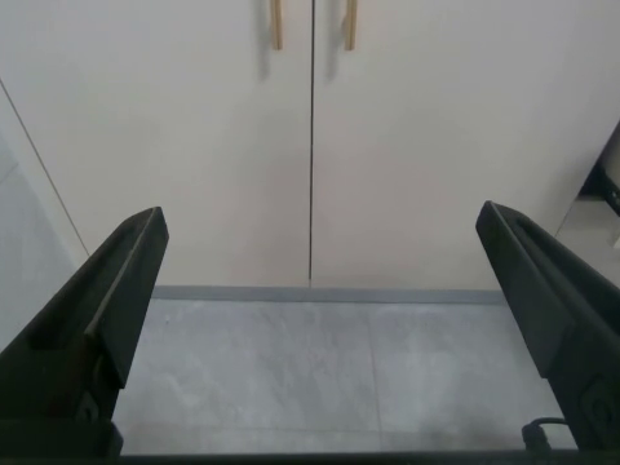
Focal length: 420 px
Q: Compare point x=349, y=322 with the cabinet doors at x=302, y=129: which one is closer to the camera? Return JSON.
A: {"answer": "cabinet doors at x=302, y=129"}
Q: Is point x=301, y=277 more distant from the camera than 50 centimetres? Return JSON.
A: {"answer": true}
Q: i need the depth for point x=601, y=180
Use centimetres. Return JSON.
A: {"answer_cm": 65.9}
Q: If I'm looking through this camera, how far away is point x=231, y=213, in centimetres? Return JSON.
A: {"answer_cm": 71.0}
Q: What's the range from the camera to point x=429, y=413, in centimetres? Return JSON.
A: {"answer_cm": 79.9}
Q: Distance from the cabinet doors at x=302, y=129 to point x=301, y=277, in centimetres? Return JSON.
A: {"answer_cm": 32.7}
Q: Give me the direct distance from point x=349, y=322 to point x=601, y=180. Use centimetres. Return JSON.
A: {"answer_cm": 53.1}
